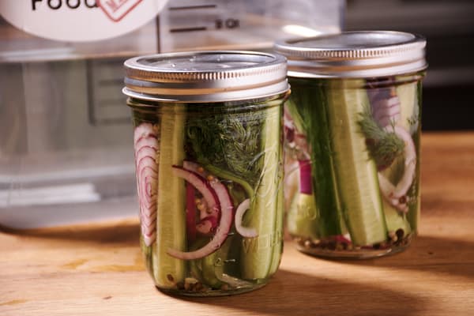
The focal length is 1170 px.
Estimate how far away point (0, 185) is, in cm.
78.1
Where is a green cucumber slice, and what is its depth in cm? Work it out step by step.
Location: (171, 202)
Edge pixels: (167, 286), (175, 106)
Size in the image = sqrt((175 - 167)^2 + (286 - 106)^2) = 180 px
True size ≈ 9.9 cm
Depth = focal length * true size / size in the image = 1170 * 9.9 / 180 = 64.3 cm
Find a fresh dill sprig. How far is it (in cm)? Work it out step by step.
Location: (229, 143)
Edge pixels: (189, 125), (262, 160)
Size in the image = sqrt((262 - 189)^2 + (160 - 125)^2) = 81 px
True size ≈ 4.4 cm
Depth = focal length * true size / size in the image = 1170 * 4.4 / 81 = 63.6 cm
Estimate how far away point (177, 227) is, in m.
0.649
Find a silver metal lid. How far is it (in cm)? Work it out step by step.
Location: (205, 76)
Edge pixels: (125, 77), (286, 74)
Size in the image = sqrt((286 - 125)^2 + (77 - 74)^2) = 161 px
True size ≈ 8.8 cm
Depth = focal length * true size / size in the image = 1170 * 8.8 / 161 = 64.0 cm
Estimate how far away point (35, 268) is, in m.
0.713
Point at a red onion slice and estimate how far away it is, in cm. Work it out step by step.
Location: (146, 178)
Edge pixels: (144, 123), (149, 245)
Size in the image = sqrt((149 - 144)^2 + (245 - 123)^2) = 122 px
True size ≈ 6.8 cm
Depth = focal length * true size / size in the image = 1170 * 6.8 / 122 = 65.2 cm
